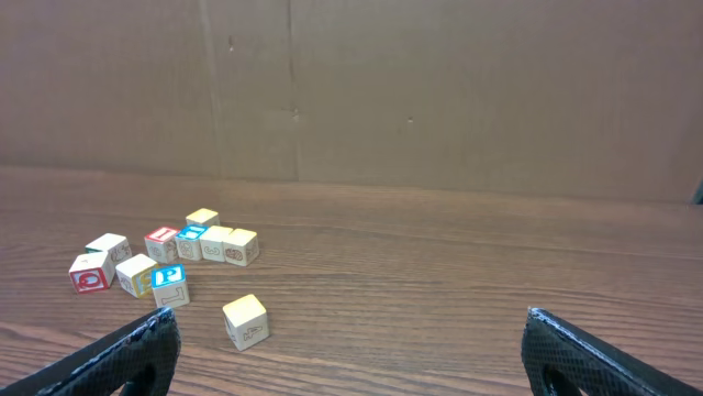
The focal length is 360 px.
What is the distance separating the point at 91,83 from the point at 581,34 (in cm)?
79.4

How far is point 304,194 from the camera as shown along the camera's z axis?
60.2 centimetres

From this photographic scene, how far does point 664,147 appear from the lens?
1.784 ft

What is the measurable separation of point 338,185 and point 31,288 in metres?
0.43

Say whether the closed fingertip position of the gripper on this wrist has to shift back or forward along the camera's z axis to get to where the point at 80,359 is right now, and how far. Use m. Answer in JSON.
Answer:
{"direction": "back", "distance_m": 0.030}

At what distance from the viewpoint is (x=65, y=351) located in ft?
1.01

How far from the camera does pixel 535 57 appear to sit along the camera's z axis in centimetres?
51.1

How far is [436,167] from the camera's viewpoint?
600mm

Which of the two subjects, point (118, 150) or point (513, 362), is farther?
point (118, 150)

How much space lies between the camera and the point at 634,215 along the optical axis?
54.7cm

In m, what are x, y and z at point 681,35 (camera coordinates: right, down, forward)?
(0.450, -0.217, 0.478)

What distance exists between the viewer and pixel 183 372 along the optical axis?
291mm

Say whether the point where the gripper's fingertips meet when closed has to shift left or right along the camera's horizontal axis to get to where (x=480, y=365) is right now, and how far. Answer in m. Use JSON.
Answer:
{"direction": "right", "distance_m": 0.113}

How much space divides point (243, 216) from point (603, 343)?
1.658 feet

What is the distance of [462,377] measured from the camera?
29.0 centimetres

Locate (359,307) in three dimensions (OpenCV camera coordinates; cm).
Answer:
(1.2, 11.3, 36.3)

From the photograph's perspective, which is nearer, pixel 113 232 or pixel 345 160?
pixel 113 232

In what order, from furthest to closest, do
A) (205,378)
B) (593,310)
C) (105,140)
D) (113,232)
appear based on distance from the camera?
(105,140)
(113,232)
(593,310)
(205,378)

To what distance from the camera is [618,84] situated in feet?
1.68

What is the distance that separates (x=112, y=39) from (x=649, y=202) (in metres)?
0.93

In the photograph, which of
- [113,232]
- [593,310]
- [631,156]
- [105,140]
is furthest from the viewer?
[105,140]

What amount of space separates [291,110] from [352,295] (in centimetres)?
34.0

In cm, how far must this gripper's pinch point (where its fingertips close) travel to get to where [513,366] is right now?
27.2

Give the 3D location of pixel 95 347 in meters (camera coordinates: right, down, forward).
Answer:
(-0.050, 0.029, 0.069)

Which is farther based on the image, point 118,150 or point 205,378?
point 118,150

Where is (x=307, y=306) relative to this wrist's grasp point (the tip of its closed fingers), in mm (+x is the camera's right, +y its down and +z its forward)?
(-42, 77, 267)

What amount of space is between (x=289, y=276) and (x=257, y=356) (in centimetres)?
11.1
